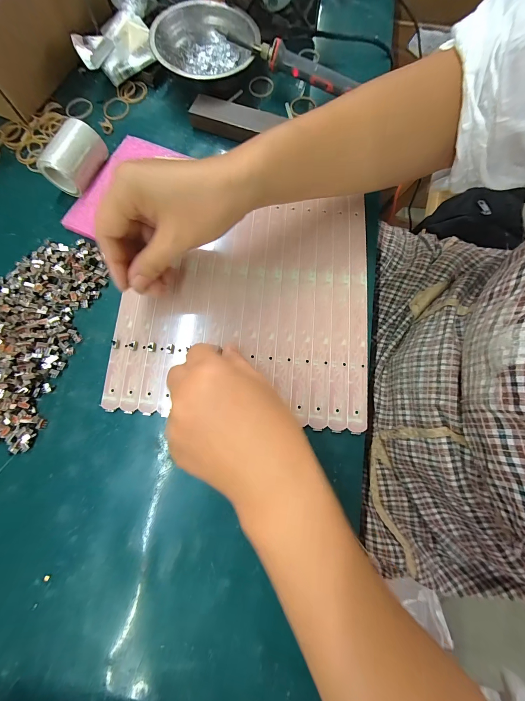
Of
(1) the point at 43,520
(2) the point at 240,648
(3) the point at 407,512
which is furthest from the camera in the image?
(3) the point at 407,512

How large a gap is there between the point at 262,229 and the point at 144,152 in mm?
181

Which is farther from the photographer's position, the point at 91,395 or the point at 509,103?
the point at 91,395

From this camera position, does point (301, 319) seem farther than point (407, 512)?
No

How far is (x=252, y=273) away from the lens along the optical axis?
0.271 m

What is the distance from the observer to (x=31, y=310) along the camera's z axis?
0.263 meters

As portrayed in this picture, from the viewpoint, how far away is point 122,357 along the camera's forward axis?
252 mm

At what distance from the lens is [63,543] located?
22.1 centimetres

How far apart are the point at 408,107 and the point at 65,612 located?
473 mm

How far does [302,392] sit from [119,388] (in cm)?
17.0

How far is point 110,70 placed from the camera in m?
0.332

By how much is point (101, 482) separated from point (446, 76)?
428 mm

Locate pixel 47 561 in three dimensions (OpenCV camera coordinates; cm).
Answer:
(-17.6, 17.2, 21.9)

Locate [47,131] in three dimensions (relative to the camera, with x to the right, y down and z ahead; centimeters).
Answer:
(-27.3, -27.8, 33.6)

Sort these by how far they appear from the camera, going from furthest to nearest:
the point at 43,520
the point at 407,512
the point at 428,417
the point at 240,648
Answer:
the point at 407,512 → the point at 428,417 → the point at 43,520 → the point at 240,648

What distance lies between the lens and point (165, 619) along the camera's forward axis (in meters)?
0.207

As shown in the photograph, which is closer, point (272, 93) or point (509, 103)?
point (509, 103)

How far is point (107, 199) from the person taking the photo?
0.179m

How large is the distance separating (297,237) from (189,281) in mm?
121

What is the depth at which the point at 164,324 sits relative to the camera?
0.258m

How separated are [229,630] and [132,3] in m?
0.685

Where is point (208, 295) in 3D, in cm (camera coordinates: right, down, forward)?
(-5.4, -5.5, 26.3)

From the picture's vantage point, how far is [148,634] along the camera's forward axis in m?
0.206
